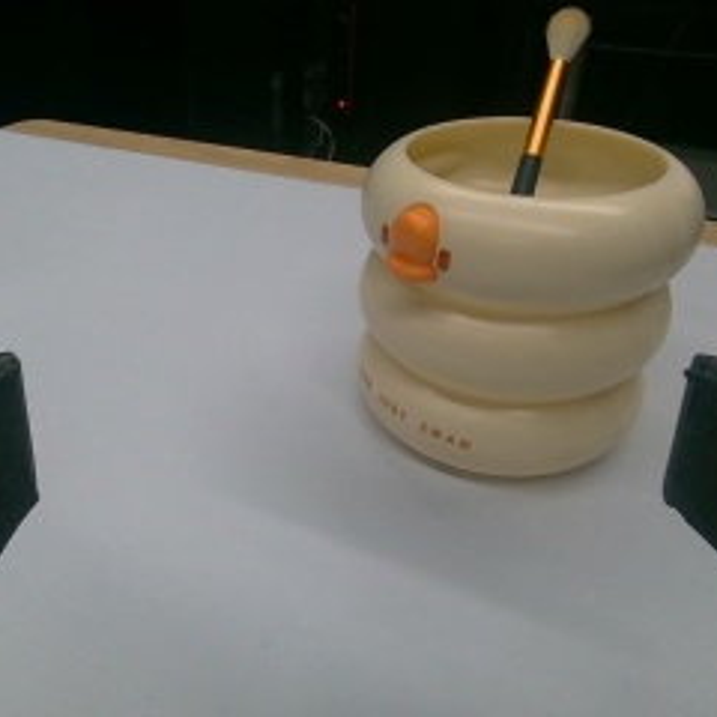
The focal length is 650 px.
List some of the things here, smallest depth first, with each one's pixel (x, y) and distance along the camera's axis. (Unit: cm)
1. cream ceramic cup: [509, 336], 18.7 cm
2. makeup brush: [539, 123], 22.4 cm

